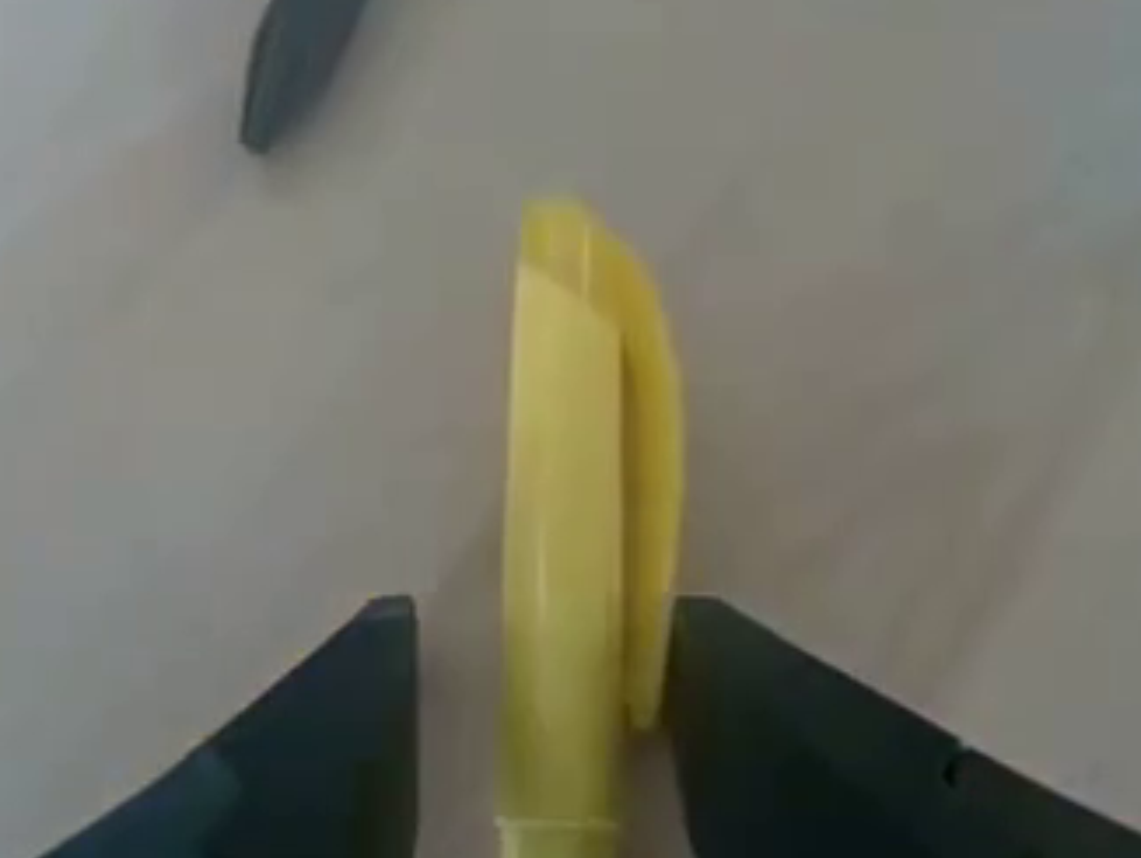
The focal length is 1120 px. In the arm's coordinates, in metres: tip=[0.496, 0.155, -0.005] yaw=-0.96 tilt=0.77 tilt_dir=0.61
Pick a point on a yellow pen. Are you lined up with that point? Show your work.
Yellow pen: at (561, 530)
Going straight down, the gripper lands at: (544, 678)
Offset right in the image ≈ 0.000 m
Offset up in the image ≈ 0.009 m
Image right, in the arm's axes = (cos(yaw), sin(yaw)) = (cos(-0.96), sin(-0.96)) = (0.574, -0.819)
Image up, in the arm's axes = (-sin(yaw), cos(yaw)) = (0.819, 0.574)
Move = offset right · image right + offset up · image up = 0.000 · (0.574, -0.819) + 0.009 · (0.819, 0.574) = (0.007, 0.005) m
Goal = tip + move = (0.496, 0.155) + (0.007, 0.005) = (0.503, 0.160) m
Distance to move = √(0.007² + 0.005²) = 0.009 m
Lined up (within 0.02 m)? 0.009 < 0.02, so yes
